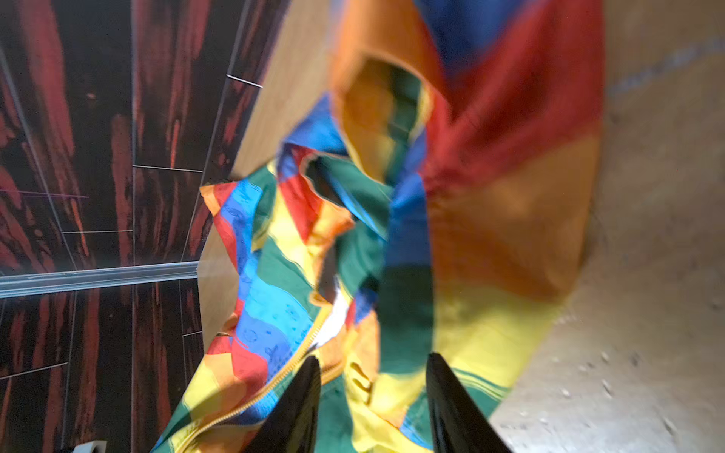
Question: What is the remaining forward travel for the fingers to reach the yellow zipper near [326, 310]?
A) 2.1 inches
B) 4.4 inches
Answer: B

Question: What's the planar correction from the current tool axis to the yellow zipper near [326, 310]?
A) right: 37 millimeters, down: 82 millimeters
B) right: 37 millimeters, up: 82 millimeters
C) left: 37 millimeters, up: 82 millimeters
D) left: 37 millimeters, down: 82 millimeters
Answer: D

